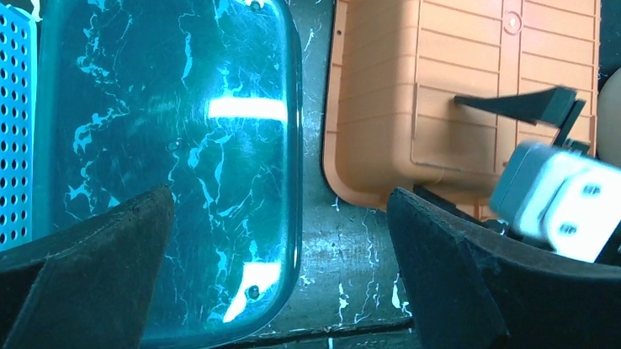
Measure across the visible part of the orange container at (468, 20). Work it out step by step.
Actual size ≈ 26.6 cm
Edge pixels: (330, 73), (597, 83)
Size in pixels = √((597 − 330)² + (83 − 73)²) = 267 px
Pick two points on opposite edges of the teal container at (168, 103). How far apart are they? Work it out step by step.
Actual size ≈ 25.7 cm
Edge pixels: (34, 148), (300, 154)
Size in pixels = √((300 − 34)² + (154 − 148)²) = 266 px
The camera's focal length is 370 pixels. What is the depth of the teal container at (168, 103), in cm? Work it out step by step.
Depth = focal length × actual size ÷ size in pixels = 370 × 25.7 ÷ 266 = 35.7 cm
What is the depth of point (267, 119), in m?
0.389
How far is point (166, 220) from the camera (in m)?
0.143
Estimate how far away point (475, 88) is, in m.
0.328
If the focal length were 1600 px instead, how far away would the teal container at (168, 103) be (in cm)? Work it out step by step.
Depth = focal length × actual size ÷ size in pixels = 1600 × 25.7 ÷ 266 = 154.6 cm
